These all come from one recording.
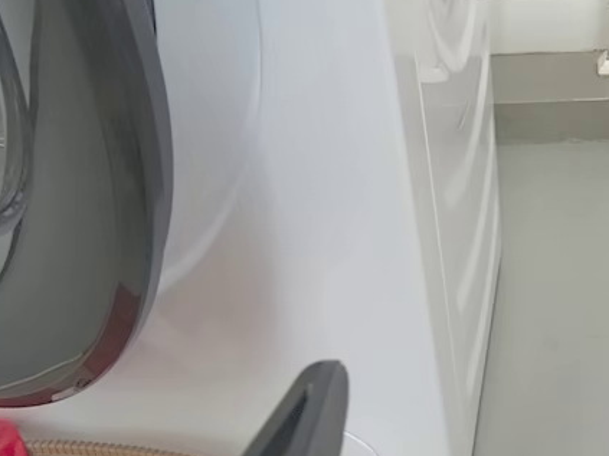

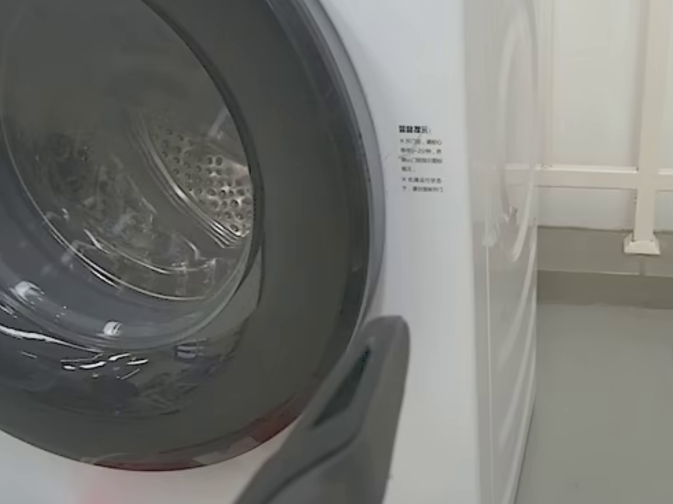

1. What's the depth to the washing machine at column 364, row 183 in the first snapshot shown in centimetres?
approx. 41.0 centimeters
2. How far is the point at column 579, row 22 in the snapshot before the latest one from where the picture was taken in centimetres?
approx. 124.2 centimeters
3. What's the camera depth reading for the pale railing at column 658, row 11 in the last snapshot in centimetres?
approx. 114.3 centimeters
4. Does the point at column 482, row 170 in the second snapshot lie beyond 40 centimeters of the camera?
yes
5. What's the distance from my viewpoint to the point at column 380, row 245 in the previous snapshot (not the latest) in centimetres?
approx. 42.9 centimeters
